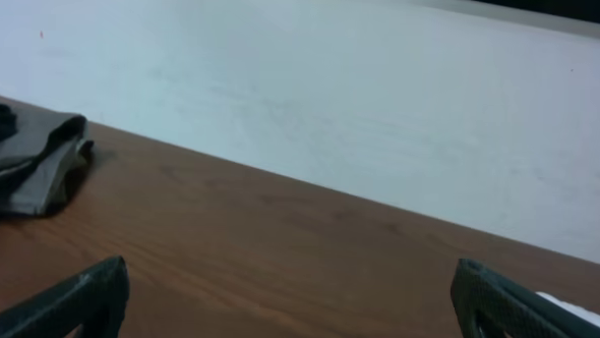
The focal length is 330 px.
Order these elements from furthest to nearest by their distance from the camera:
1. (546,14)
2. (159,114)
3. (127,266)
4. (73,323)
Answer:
(159,114), (546,14), (127,266), (73,323)

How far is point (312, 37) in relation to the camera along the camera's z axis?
1.878 ft

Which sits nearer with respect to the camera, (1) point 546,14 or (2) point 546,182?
(1) point 546,14

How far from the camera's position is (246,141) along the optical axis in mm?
668

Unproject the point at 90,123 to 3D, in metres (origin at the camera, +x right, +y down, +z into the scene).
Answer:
(-0.468, -0.101, 0.714)

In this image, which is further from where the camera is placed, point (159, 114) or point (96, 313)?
point (159, 114)

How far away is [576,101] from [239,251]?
0.574 m

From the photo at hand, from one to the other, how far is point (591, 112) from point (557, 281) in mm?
276

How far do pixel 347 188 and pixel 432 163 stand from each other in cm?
16.6

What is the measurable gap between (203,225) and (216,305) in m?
0.148

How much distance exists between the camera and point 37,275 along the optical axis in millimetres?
348

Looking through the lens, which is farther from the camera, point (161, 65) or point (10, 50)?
point (10, 50)

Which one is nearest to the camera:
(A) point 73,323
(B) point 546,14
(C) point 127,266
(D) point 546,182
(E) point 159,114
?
(A) point 73,323

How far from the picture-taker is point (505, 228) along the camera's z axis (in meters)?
0.635

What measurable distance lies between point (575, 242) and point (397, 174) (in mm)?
345

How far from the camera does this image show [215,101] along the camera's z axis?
649 mm

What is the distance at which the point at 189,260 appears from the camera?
416 millimetres

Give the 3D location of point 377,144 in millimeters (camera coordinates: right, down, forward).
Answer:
(144, -47, 619)

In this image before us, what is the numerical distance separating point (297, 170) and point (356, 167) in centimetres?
11.8

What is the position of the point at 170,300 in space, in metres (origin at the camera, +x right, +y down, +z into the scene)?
(-0.142, 0.144, 0.358)

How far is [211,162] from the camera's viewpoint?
670mm

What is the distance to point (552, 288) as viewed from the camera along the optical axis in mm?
526

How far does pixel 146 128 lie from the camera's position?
0.703 meters
